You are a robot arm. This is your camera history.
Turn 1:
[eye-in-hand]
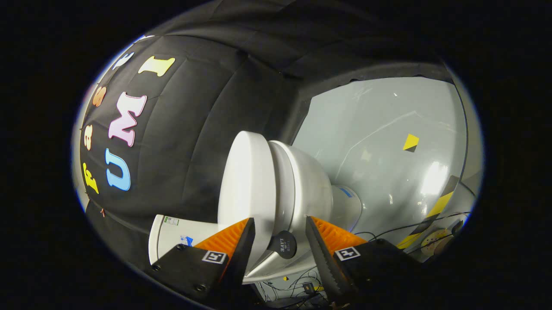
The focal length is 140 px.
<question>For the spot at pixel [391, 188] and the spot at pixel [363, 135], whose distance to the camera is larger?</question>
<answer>the spot at pixel [363, 135]</answer>
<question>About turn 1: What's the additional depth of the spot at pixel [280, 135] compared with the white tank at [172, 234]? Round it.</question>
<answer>roughly 21 inches</answer>
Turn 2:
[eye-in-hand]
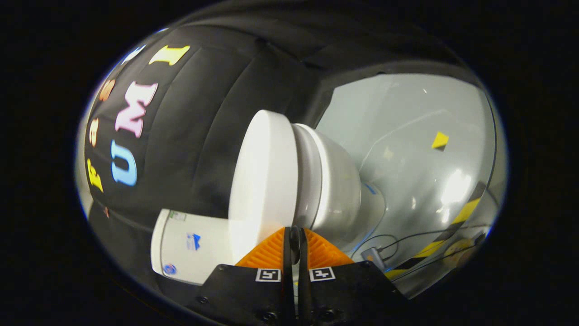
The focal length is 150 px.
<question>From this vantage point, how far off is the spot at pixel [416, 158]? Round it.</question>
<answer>roughly 10 inches</answer>
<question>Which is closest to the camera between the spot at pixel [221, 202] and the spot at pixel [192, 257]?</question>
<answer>the spot at pixel [192, 257]</answer>
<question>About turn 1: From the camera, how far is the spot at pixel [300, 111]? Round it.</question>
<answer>roughly 31 inches</answer>
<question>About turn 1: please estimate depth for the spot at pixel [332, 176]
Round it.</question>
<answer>roughly 18 inches</answer>
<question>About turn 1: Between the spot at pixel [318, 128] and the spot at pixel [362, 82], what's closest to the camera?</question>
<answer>the spot at pixel [362, 82]</answer>
